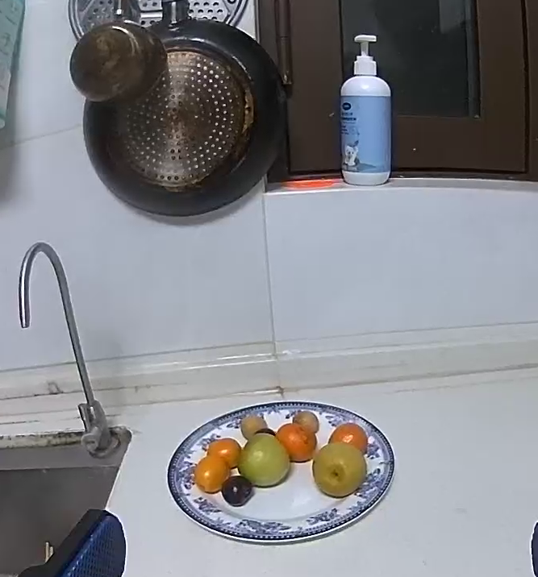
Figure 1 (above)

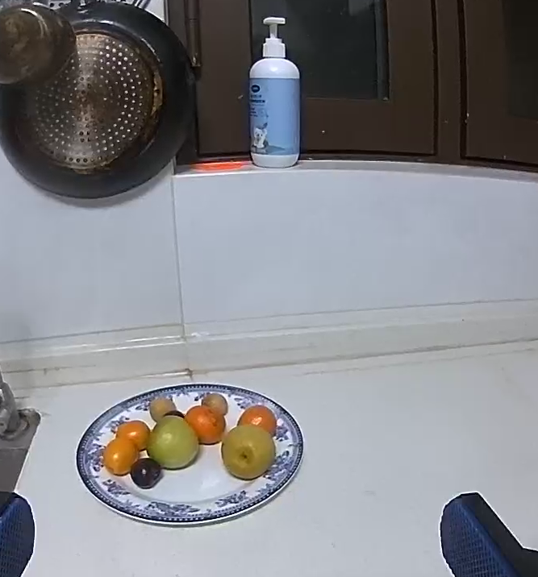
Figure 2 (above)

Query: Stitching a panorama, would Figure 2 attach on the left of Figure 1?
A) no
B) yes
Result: A) no
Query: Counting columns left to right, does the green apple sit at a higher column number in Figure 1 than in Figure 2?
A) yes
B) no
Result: A) yes
